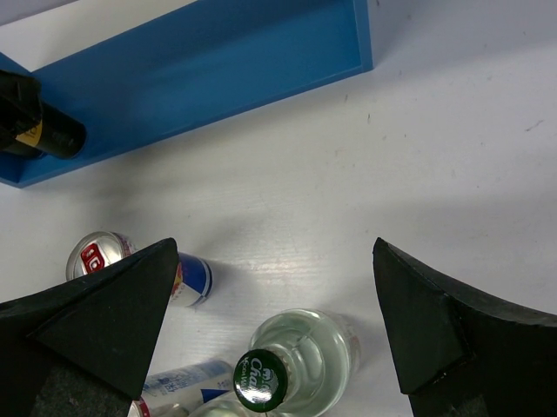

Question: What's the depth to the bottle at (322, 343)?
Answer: Roughly 195 mm.

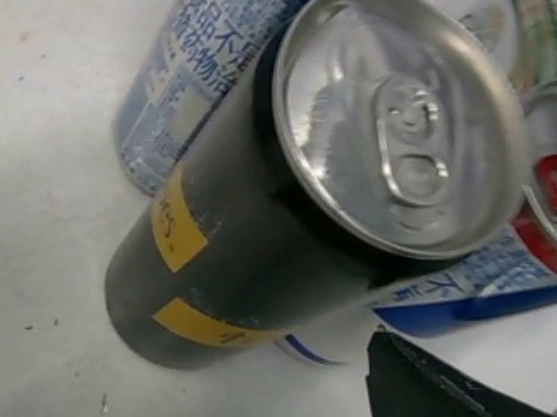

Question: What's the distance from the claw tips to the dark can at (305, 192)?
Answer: Distance is 53 mm.

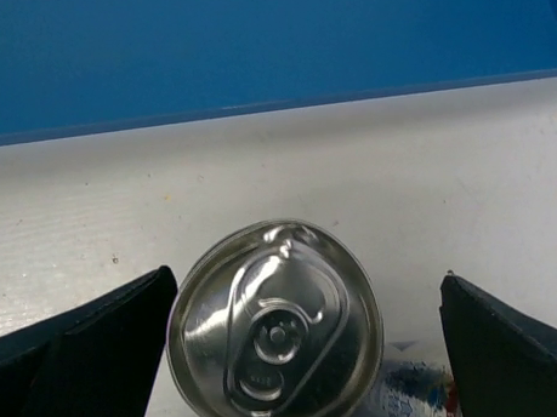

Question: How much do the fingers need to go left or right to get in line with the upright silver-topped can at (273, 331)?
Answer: 6 mm to the left or so.

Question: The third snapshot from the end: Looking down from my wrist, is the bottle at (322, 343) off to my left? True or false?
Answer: false

